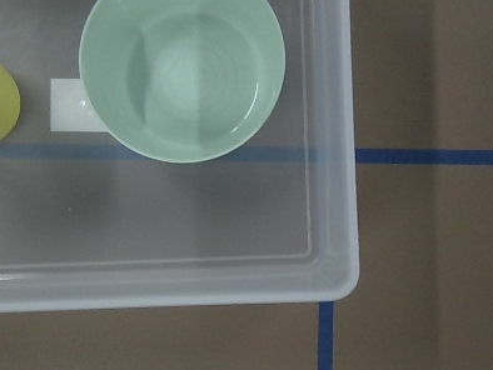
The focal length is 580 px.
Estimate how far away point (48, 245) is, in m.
0.386
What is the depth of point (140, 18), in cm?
37.2
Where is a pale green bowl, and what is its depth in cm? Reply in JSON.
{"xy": [183, 50], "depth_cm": 38.2}
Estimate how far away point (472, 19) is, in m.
0.385
